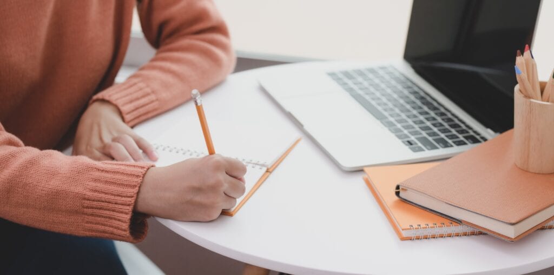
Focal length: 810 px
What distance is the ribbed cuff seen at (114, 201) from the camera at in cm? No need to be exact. About 93cm.
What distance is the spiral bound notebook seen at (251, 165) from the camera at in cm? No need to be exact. About 99cm.
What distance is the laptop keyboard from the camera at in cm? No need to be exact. About 114cm.
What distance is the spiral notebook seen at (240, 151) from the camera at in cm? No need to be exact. About 101cm.
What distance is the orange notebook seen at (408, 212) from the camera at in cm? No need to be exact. About 91cm.
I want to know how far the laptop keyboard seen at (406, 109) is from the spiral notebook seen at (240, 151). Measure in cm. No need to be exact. That's roughly 26cm.
